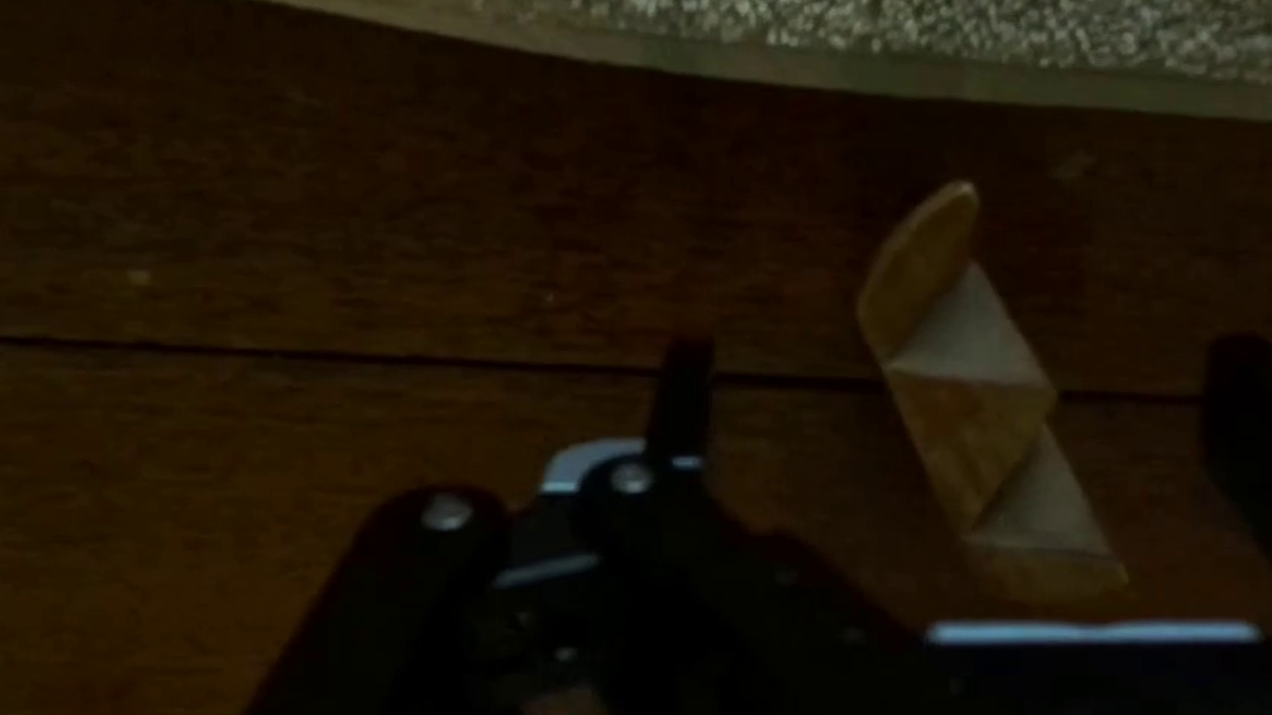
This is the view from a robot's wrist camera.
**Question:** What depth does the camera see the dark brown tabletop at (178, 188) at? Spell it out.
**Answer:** seven inches

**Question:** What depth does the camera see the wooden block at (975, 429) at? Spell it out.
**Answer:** seven inches

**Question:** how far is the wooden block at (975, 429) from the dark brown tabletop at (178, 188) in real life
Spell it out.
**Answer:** five inches

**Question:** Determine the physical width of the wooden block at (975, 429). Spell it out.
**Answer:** one inch

